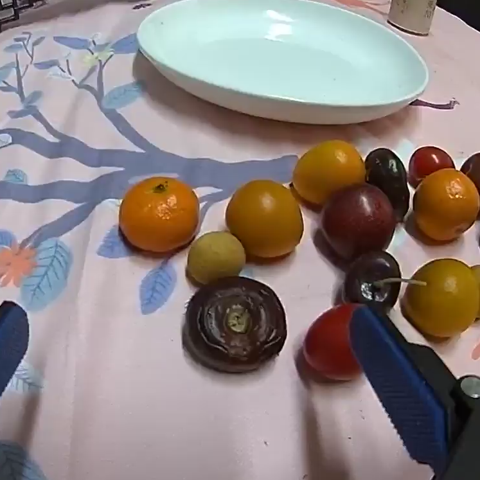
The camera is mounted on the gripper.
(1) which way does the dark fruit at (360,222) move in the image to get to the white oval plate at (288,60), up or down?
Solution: up
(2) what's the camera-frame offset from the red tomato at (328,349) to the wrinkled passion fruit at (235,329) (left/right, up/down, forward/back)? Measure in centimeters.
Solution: left 3.3, up 0.6 and forward 1.3
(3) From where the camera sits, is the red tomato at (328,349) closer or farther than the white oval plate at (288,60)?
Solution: closer
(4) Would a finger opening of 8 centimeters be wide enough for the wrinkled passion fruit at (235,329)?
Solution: Yes
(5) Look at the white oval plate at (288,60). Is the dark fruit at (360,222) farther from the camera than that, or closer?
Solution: closer
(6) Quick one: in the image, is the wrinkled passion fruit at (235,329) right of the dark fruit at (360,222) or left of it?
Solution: left
